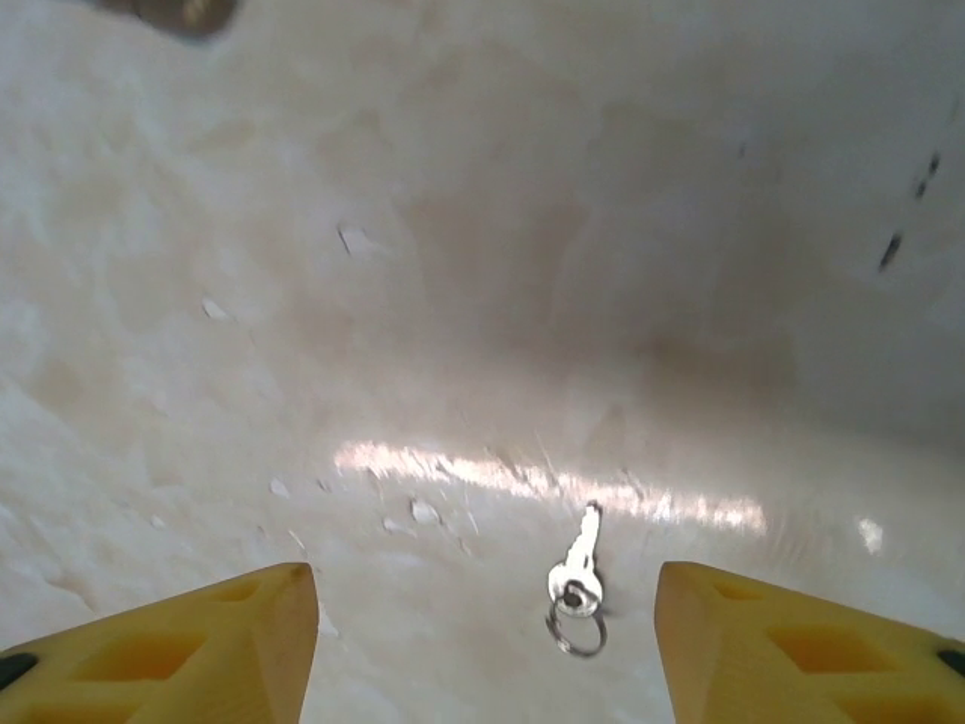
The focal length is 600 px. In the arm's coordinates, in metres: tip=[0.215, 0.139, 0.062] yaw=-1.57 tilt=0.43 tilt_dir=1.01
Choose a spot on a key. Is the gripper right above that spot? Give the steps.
Key: at (576, 570)
Spot straight below the gripper: (565, 469)
Offset right in the picture ≈ 0.004 m
Offset up in the picture ≈ -0.027 m
Picture right, in the arm's axes = (cos(yaw), sin(yaw)) = (cos(-1.57), sin(-1.57)) = (0.001, -1.000)
Picture up, in the arm's axes = (-sin(yaw), cos(yaw)) = (1.000, 0.001)
Move = offset right × picture right + offset up × picture up = 0.004 × (0.001, -1.000) + (-0.027) × (1.000, 0.001) = (-0.027, -0.004) m
Target = tip + move = (0.215, 0.139) + (-0.027, -0.004) = (0.188, 0.135) m
Length of the move = √((-0.027)² + (-0.004)²) = 0.027 m
Lined up (within 0.02 m)? 0.027 ≥ 0.02, so no
